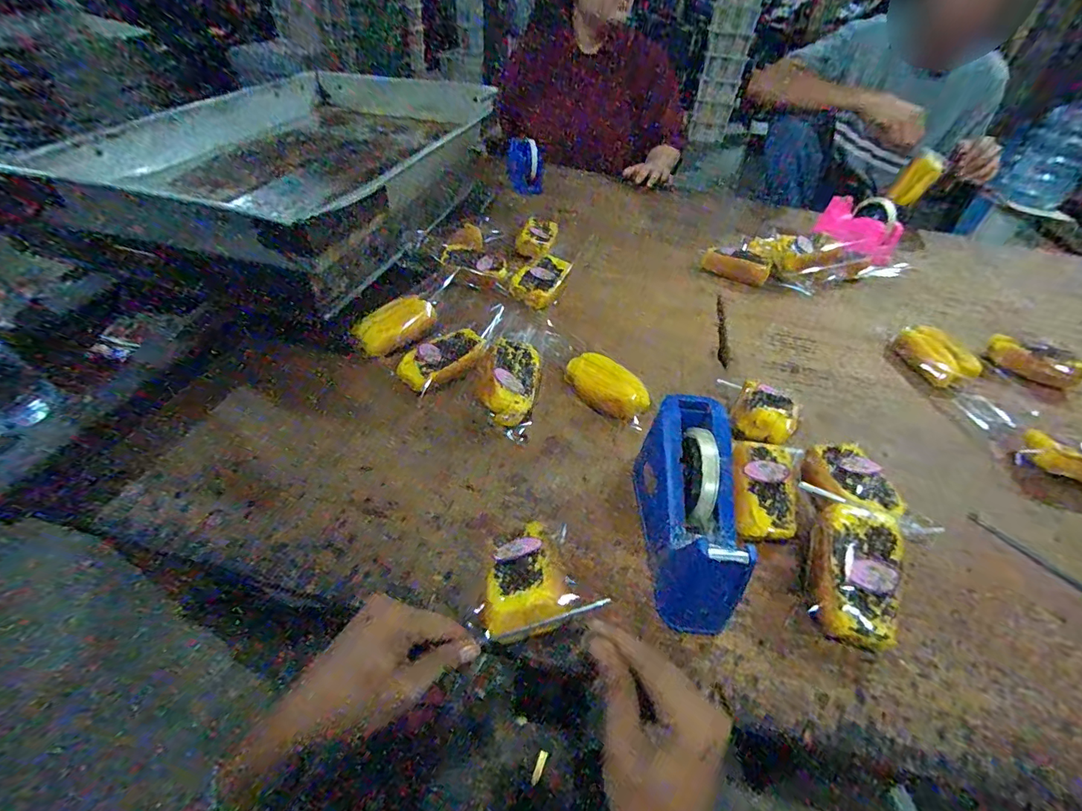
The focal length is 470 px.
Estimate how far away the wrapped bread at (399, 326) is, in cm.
64.9
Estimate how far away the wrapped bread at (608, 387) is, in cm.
59.1
